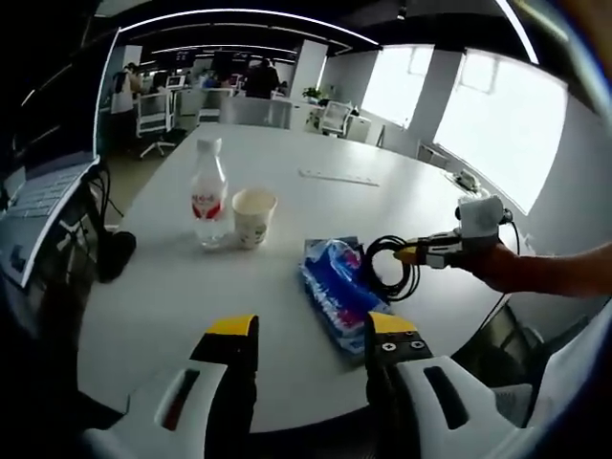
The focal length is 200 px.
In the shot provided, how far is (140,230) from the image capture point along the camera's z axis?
0.902 ft

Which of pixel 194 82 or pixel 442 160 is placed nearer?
pixel 442 160

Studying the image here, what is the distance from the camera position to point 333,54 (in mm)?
4676

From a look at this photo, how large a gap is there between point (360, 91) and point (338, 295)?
5048 millimetres

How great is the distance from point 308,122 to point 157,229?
340.4 centimetres

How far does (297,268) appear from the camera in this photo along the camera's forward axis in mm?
320

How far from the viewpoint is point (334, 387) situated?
184mm

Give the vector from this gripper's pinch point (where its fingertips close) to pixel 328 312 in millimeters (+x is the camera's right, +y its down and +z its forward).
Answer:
(24, 61, 126)

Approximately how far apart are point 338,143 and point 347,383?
104.5cm

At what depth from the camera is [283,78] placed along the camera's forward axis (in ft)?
15.52

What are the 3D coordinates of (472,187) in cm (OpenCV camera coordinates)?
(138.6, -34.3, 131.4)

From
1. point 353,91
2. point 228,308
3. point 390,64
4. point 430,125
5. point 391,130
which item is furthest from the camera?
point 353,91

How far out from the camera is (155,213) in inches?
12.56

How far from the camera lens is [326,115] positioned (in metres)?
3.00

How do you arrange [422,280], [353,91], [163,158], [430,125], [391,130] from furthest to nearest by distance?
[353,91] > [430,125] > [163,158] > [391,130] > [422,280]

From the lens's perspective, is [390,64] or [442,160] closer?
[442,160]

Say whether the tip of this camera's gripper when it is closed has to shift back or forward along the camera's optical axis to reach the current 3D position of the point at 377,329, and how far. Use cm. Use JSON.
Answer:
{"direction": "back", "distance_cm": 3.5}

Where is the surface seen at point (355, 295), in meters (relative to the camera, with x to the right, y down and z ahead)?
(0.058, 0.091, 0.257)

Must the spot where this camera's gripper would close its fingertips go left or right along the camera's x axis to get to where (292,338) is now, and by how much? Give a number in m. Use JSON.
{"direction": "left", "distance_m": 0.023}

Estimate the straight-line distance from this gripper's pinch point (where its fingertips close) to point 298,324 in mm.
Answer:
143

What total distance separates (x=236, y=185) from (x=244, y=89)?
2.60m

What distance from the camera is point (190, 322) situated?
201 millimetres

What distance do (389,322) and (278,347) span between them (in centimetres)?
17.3

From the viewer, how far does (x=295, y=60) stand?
4276mm

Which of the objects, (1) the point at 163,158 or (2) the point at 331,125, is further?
(2) the point at 331,125

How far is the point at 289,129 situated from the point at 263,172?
2.083 ft

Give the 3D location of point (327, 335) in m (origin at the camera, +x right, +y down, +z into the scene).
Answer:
(0.020, 0.142, 0.240)
